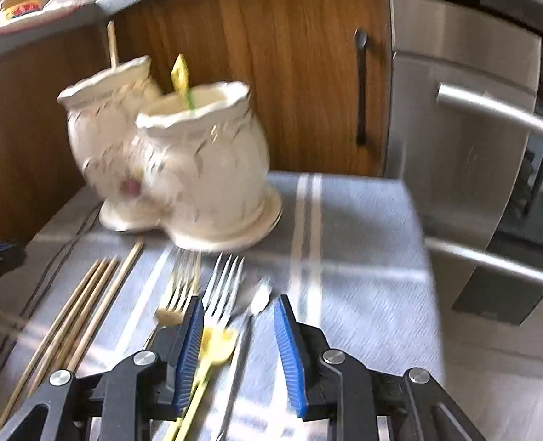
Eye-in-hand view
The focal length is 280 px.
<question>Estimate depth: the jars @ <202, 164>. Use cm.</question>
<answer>approx. 17 cm</answer>
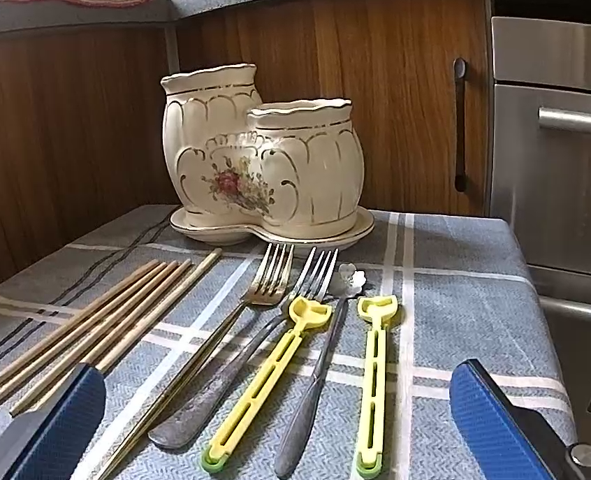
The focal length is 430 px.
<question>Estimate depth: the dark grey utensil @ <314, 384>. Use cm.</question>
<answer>approx. 20 cm</answer>
